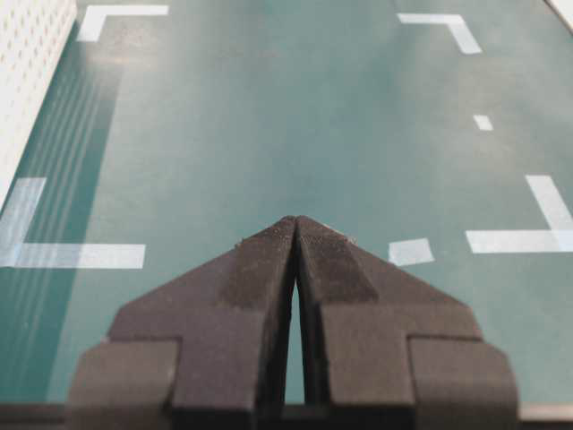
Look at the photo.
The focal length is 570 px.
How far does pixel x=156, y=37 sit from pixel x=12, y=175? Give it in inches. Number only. 7.6
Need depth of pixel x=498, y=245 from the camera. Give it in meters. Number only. 0.349
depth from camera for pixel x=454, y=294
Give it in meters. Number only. 0.320
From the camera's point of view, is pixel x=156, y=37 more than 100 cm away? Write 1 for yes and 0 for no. 0
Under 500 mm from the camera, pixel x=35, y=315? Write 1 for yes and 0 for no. 1
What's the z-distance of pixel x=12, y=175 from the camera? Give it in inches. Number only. 14.1
